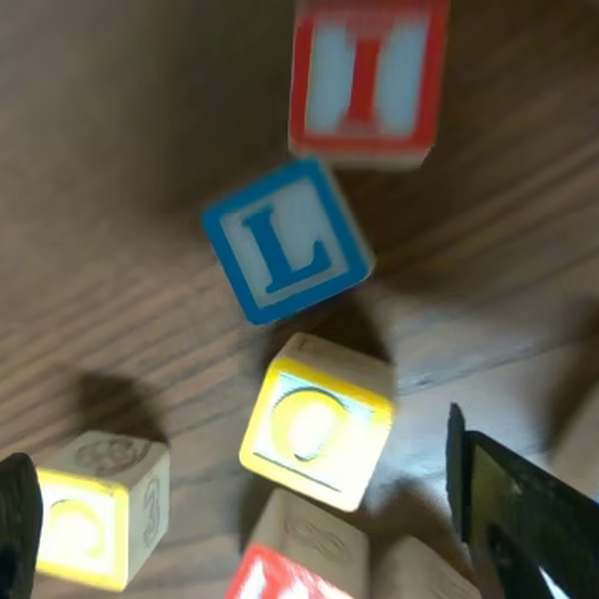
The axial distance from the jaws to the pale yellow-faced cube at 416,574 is 2 cm.
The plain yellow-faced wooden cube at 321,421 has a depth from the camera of 12 cm.
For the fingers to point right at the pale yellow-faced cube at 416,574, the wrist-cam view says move down.
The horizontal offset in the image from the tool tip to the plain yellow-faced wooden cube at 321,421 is 2 cm to the right.
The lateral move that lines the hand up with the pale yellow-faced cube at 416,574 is 5 cm to the right.
